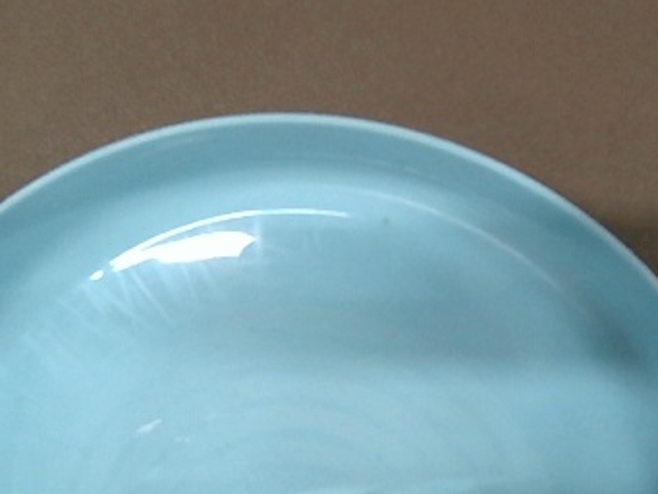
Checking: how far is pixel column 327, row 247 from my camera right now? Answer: Approximately 14.9 cm
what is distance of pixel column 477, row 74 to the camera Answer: Approximately 15.2 cm
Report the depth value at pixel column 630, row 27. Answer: Approximately 14.9 cm
